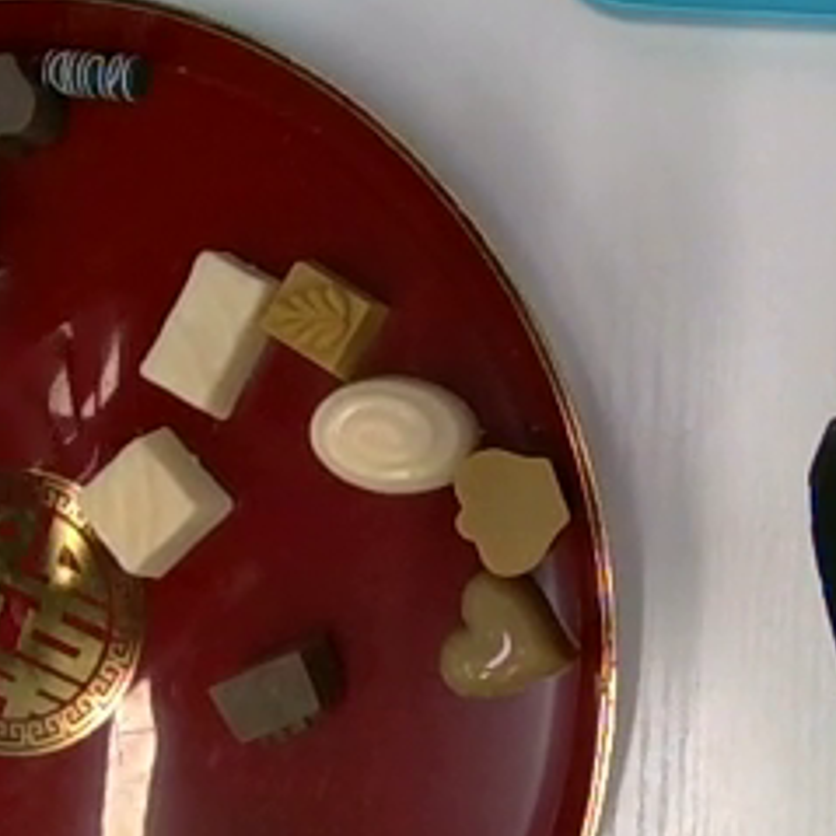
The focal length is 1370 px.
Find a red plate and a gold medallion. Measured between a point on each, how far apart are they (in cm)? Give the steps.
Red plate: pixel (418, 834), depth: about 30.7 cm
Gold medallion: pixel (43, 666), depth: about 33.5 cm
Gap across the image: about 9.7 cm
Depth gap = 33.5 - 30.7 = 2.8 cm
Straight-line distance = sqrt(gap across the image^2 + depth gap^2) = sqrt(9.7^2 + 2.8^2) = 10.1 cm
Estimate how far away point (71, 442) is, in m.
0.34
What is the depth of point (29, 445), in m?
0.34
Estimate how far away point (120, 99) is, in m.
0.34
